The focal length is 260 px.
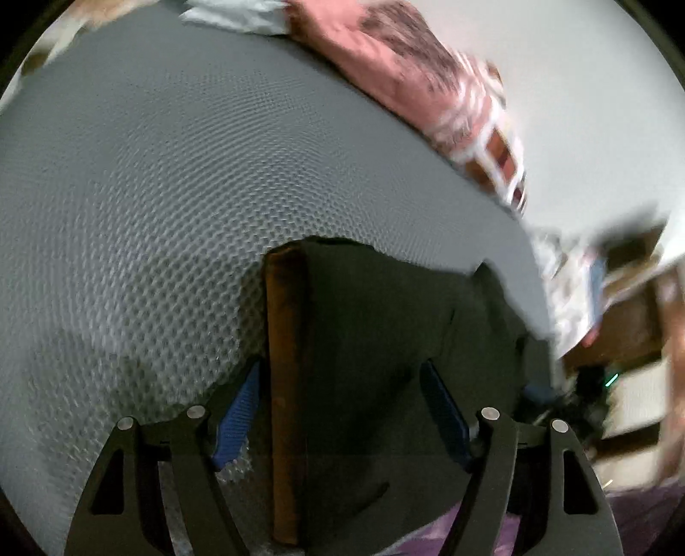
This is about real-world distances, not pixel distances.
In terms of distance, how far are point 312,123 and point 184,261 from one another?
18.8 cm

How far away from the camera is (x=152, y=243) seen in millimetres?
113

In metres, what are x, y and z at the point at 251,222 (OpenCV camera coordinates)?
(-0.057, -0.042, 0.155)

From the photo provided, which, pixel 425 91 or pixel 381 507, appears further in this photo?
pixel 425 91

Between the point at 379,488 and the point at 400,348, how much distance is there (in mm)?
77

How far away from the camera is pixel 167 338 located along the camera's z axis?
0.11 meters

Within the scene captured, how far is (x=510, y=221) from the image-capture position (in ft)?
2.01

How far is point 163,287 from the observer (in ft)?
0.37

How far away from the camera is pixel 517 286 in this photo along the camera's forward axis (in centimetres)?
46.9

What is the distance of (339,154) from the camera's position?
9.09 inches

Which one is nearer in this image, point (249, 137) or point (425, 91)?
point (249, 137)

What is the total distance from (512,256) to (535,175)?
17.59 inches

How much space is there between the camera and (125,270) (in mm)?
100

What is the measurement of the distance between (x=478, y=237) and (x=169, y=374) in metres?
0.44

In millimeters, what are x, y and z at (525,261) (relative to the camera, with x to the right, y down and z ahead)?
(505, -74, 598)

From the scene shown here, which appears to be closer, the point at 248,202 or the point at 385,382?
the point at 385,382

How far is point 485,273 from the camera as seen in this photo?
299 mm
